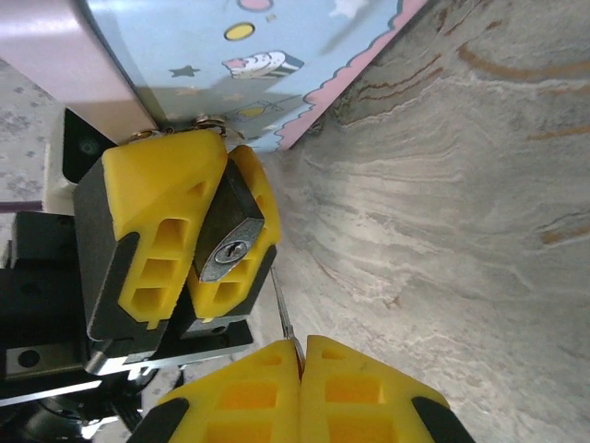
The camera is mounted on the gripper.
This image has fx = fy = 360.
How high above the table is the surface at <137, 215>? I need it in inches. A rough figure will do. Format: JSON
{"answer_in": 3}
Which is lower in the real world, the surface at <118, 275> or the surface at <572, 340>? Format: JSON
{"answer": "surface at <572, 340>"}
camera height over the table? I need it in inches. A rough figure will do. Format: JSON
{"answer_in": 3}
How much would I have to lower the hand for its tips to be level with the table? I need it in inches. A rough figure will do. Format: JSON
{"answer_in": 2}
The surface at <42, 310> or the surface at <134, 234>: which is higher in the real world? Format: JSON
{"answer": "surface at <42, 310>"}
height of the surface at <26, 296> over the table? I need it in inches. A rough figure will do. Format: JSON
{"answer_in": 5}
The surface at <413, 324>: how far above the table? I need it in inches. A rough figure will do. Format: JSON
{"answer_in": 0}
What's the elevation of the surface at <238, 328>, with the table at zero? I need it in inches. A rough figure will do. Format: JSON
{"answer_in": 2}
